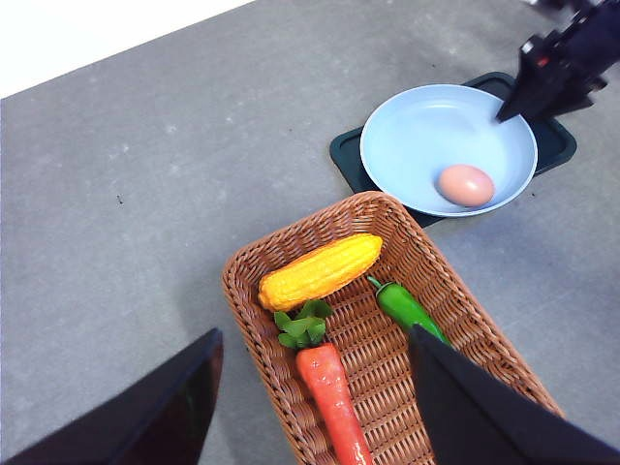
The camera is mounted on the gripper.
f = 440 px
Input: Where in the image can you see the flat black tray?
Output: (557, 145)
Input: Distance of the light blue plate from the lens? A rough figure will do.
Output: Estimated at 577 millimeters.
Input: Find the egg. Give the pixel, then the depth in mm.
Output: (465, 185), 485 millimeters
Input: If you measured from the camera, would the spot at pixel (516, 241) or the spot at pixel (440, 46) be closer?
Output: Going with the spot at pixel (516, 241).
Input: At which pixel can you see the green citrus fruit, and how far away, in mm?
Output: I can't spot any green citrus fruit.
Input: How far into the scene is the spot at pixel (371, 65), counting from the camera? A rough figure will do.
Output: 663 millimeters, roughly.
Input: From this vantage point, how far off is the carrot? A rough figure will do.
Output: 384 millimeters, roughly.
